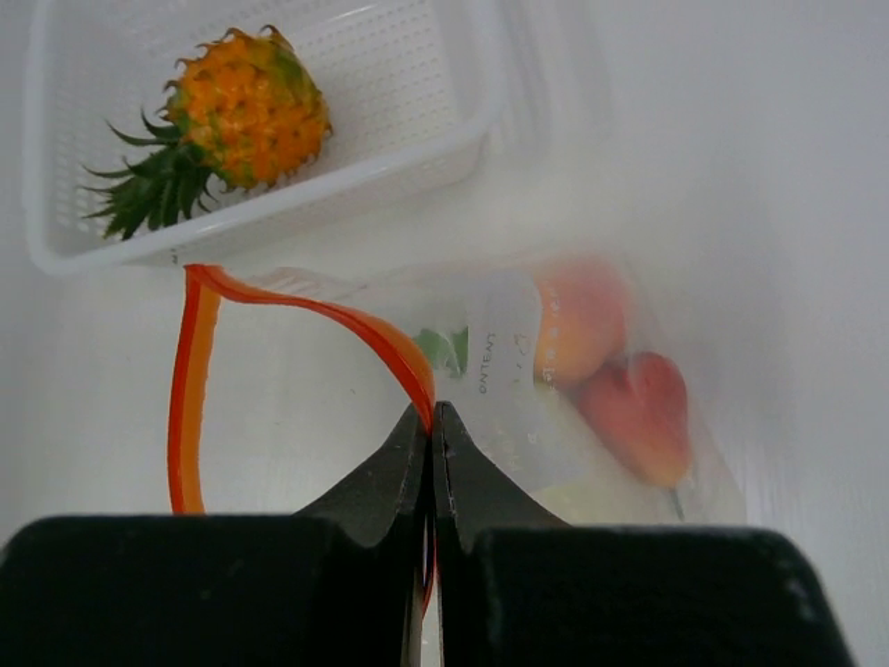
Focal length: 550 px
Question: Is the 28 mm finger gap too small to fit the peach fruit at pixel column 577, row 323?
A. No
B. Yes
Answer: B

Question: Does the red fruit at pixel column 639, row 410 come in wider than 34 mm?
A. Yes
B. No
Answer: A

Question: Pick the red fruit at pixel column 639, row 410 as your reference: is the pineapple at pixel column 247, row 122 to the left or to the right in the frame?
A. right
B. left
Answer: B

